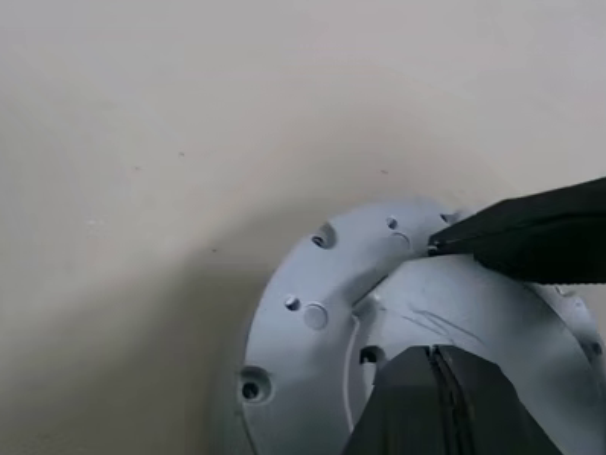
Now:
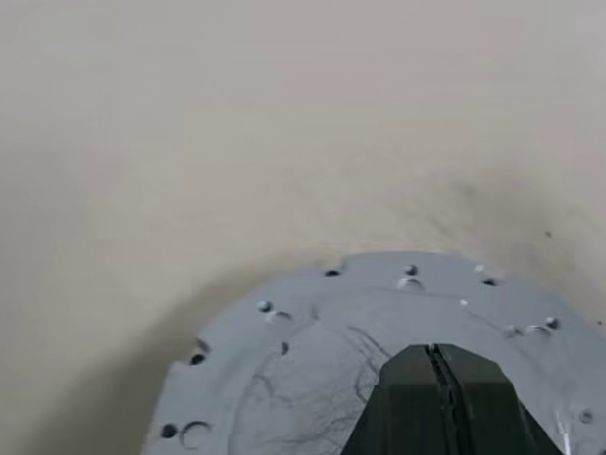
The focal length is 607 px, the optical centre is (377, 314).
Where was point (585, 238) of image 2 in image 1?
hidden
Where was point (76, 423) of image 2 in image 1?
[108, 366]
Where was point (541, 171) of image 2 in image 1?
hidden
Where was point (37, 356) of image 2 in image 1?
[77, 295]
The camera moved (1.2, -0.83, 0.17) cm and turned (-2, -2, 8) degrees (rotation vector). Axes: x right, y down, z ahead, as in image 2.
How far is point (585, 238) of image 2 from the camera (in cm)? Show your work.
Same point in image 1: hidden, so can't triangulate
Depth by eye ≈ 19.9 cm
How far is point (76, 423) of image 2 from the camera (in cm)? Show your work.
Same point in image 1: (108, 366)
Lens distortion: small
Without the rotation = (108, 366) rotated by (2, 2, -8) degrees = (142, 379)
Shift in x = 142 − 76 = 66 px
Pixels from centre = 142 − 377 = -235 px
Depth = (focal length × move right − pixels from centre × move ahead) / shift = (607 × 1.2 − (-235) × 0.17) / 66 = (728.4 − (-39.95)) / 66 = 768.35 / 66 = 11.6 cm
